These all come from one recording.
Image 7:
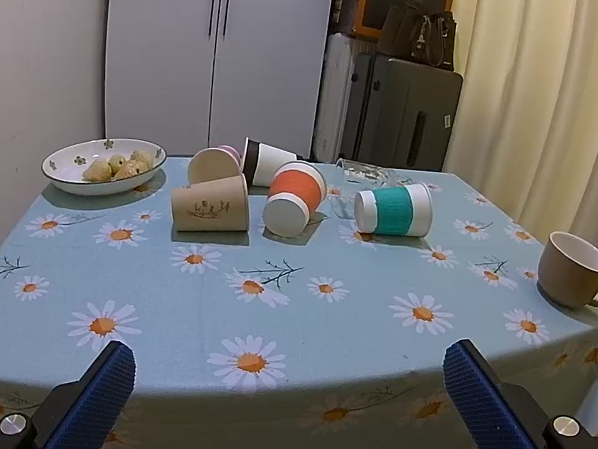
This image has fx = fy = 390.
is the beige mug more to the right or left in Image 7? right
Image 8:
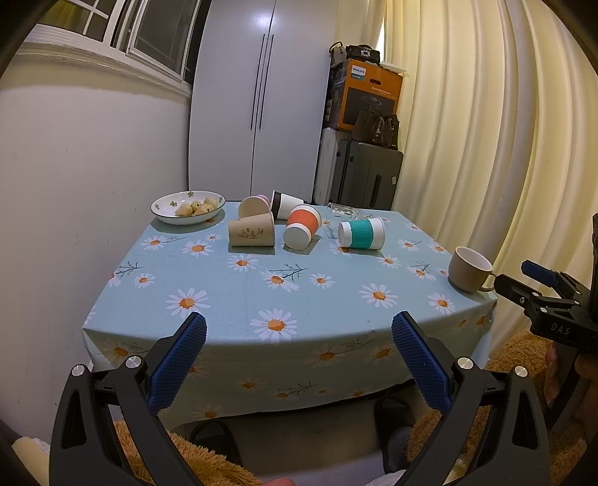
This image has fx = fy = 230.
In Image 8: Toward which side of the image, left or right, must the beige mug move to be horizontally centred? left
